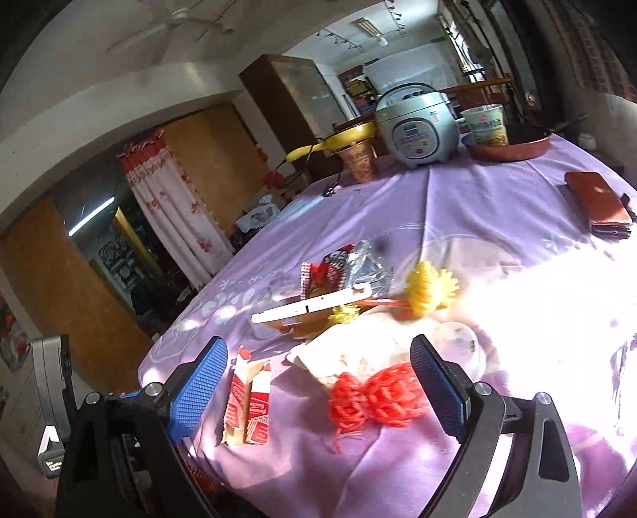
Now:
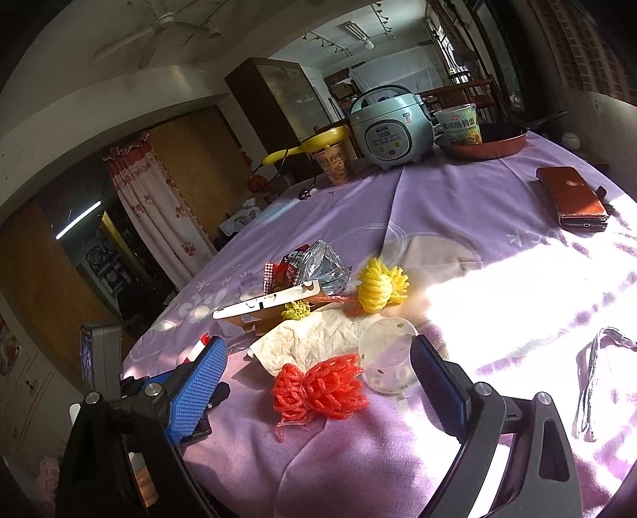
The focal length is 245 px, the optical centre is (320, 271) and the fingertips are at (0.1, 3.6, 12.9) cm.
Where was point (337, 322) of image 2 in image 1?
[387, 326]
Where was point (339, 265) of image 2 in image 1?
[381, 266]
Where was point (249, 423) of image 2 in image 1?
[297, 433]
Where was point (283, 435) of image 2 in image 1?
[339, 446]
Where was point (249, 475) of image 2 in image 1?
[299, 488]
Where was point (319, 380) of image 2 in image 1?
[383, 389]
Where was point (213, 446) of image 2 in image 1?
[255, 458]
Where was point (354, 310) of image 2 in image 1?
[402, 314]
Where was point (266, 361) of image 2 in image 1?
[315, 368]
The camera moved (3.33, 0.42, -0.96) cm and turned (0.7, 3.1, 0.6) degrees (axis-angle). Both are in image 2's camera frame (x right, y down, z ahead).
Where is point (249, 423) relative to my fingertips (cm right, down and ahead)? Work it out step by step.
Match in image 1: (297, 433)
Lens distortion: too large to triangulate
Depth by eye ≈ 16.9 cm
Right of the camera ≈ -5.9 cm
Down from the camera ≈ 12.6 cm
Offset = (right, down, depth) - fingertips = (-5.9, 12.6, 16.9) - (0.1, 3.6, 12.9) = (-6.0, 9.0, 4.0) cm
If I closed now, would that point be between the fingertips? no
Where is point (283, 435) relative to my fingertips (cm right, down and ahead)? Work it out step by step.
Match in image 1: (339, 446)
Lens distortion: too large to triangulate
Depth by eye ≈ 15.0 cm
Right of the camera ≈ -2.7 cm
Down from the camera ≈ 12.2 cm
Offset = (right, down, depth) - fingertips = (-2.7, 12.2, 15.0) - (0.1, 3.6, 12.9) = (-2.8, 8.6, 2.1) cm
If I closed now, would that point be between the fingertips? no
